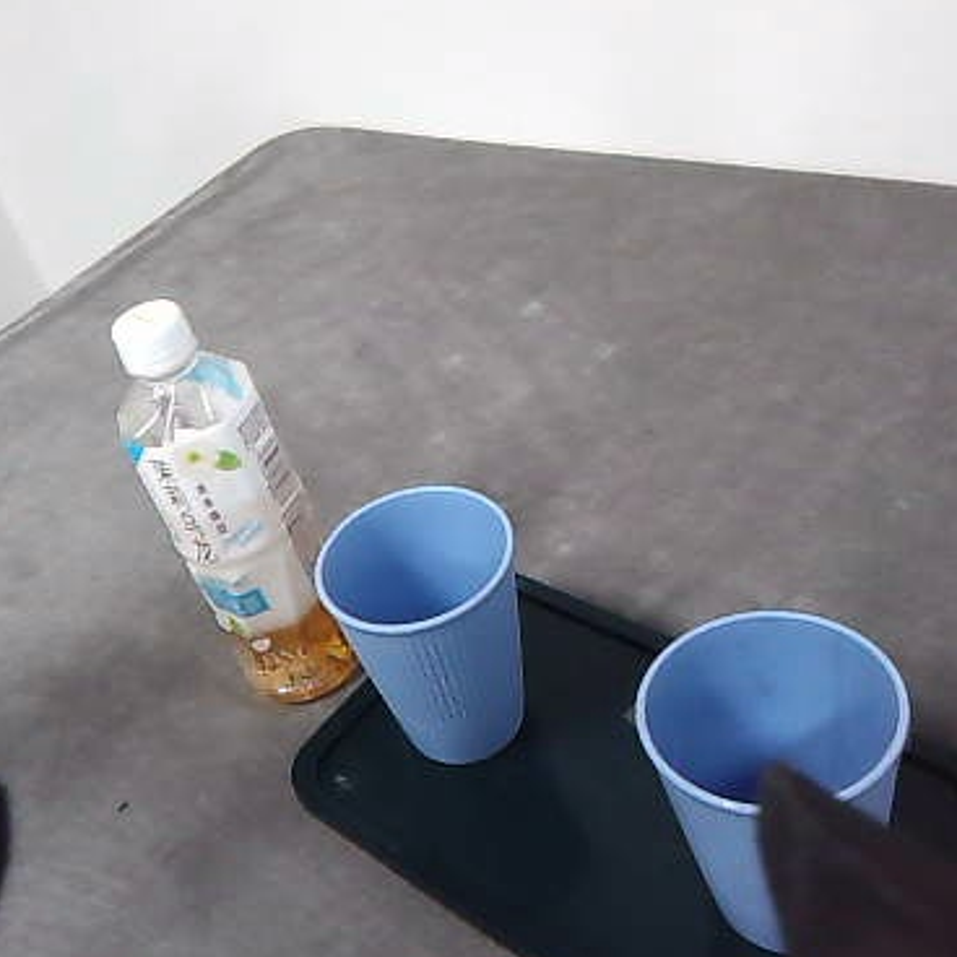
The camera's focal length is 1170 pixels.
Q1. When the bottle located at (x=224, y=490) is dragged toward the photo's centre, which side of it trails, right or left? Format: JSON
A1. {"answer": "left"}

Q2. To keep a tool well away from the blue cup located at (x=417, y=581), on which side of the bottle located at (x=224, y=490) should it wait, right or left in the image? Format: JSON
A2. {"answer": "left"}

